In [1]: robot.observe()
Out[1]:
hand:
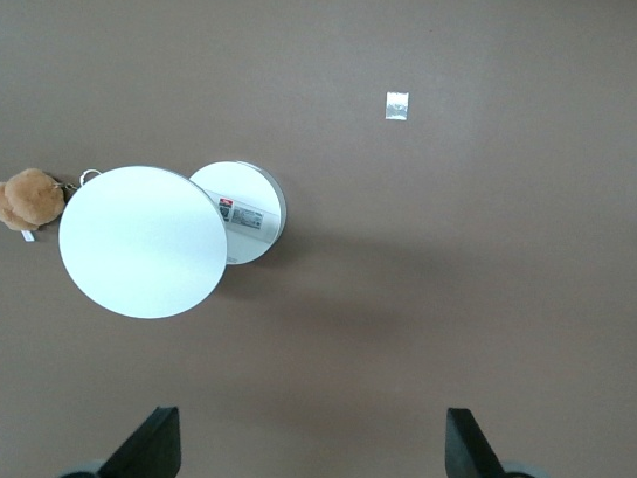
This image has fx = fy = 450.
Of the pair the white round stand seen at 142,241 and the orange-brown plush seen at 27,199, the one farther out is the orange-brown plush.
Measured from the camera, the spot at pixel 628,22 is 471 mm away.
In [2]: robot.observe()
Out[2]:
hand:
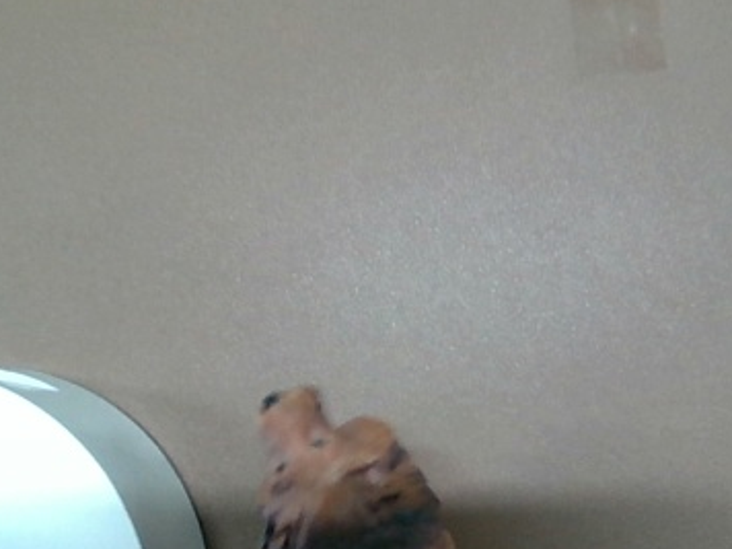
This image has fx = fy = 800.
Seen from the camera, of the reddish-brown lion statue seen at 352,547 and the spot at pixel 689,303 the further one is the spot at pixel 689,303.
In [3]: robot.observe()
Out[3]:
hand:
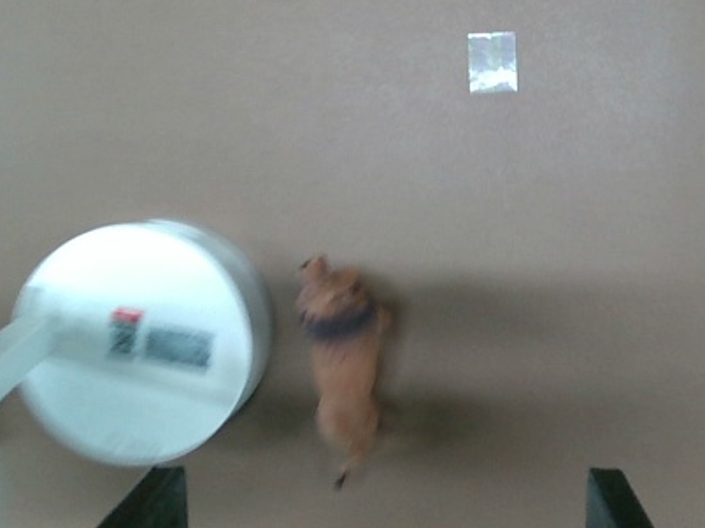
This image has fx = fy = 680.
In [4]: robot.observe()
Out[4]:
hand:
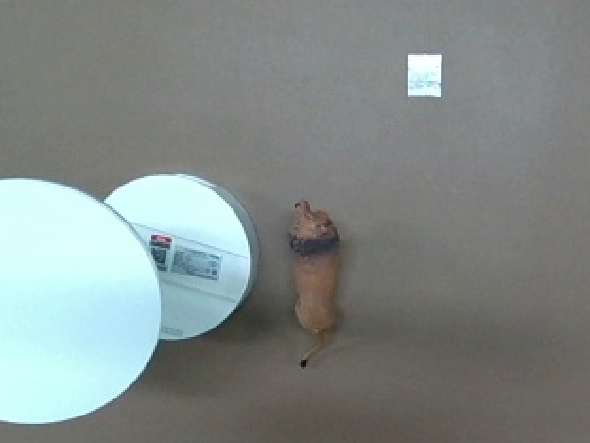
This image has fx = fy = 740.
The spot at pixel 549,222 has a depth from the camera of 529 mm.
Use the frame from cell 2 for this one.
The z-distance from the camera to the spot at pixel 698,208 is 200 mm.
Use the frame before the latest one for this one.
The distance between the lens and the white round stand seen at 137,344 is 354 mm.
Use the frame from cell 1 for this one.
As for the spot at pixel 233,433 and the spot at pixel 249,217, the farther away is the spot at pixel 233,433.
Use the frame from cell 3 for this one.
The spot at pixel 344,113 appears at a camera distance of 348 mm.
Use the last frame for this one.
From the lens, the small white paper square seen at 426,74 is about 532 mm away.
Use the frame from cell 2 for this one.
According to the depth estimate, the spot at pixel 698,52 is 206 mm from the camera.
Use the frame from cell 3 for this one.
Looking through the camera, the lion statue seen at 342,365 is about 310 mm away.
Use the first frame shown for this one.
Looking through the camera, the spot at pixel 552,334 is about 543 mm away.
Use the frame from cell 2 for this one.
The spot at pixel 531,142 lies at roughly 207 mm from the camera.
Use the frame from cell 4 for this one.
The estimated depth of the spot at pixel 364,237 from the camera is 547 mm.
